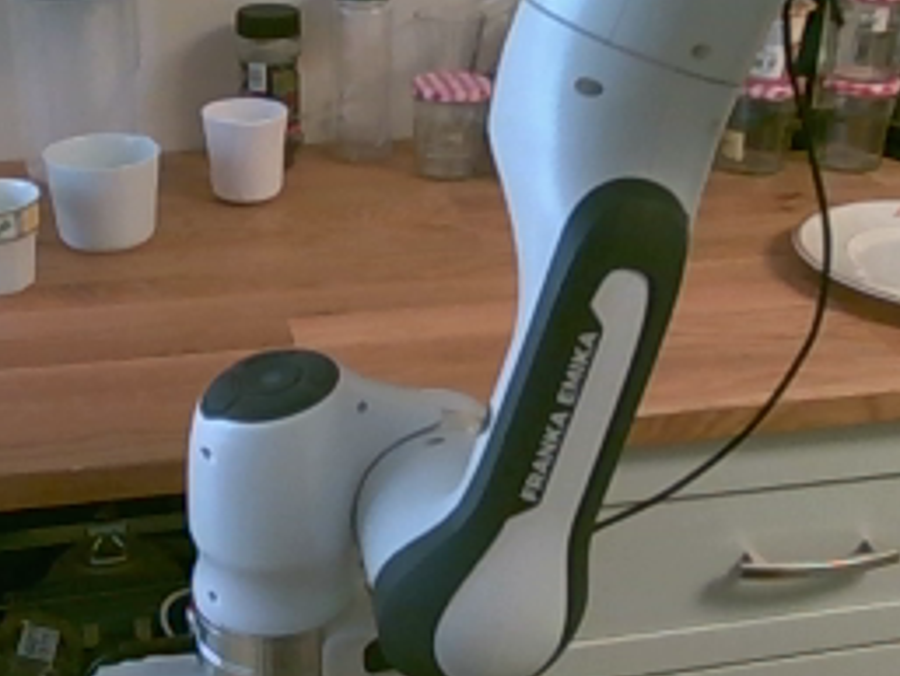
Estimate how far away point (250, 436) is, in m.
0.677
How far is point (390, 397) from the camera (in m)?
0.710
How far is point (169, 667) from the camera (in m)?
0.763
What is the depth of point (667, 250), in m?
0.590
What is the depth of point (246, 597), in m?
0.714
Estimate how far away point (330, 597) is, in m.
0.727
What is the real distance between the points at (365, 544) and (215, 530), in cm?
7.8
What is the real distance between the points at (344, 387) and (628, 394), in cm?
14.9
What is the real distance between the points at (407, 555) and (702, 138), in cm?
22.4
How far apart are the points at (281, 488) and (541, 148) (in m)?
0.208
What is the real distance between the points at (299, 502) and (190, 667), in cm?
14.1
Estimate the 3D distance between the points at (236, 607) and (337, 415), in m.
0.118
